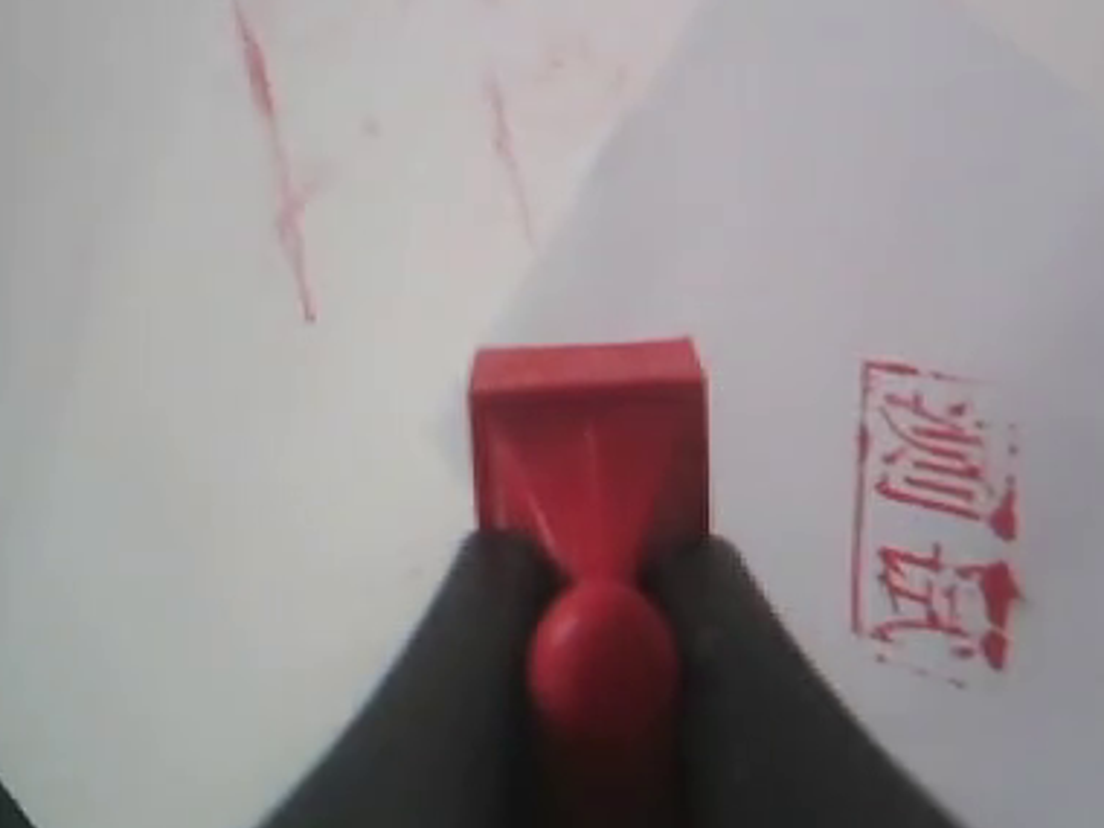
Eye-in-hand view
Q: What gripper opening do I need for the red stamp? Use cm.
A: 1.9 cm
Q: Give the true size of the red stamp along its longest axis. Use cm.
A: 3.8 cm
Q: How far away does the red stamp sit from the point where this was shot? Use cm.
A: 17.6 cm
